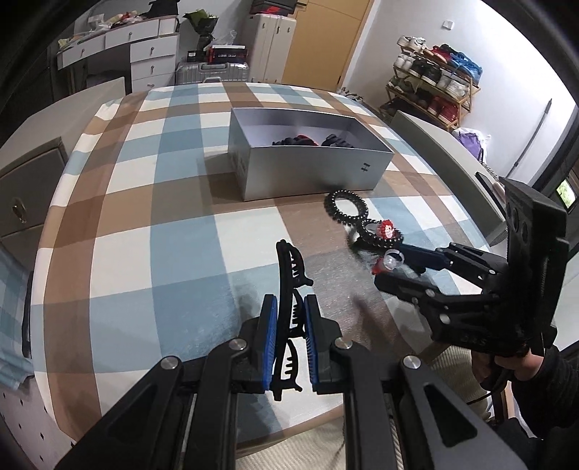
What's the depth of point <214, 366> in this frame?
6 cm.
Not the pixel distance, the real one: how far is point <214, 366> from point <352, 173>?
24 cm.
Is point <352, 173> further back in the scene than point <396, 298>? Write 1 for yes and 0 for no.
1
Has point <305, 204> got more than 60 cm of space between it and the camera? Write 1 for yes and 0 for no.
0
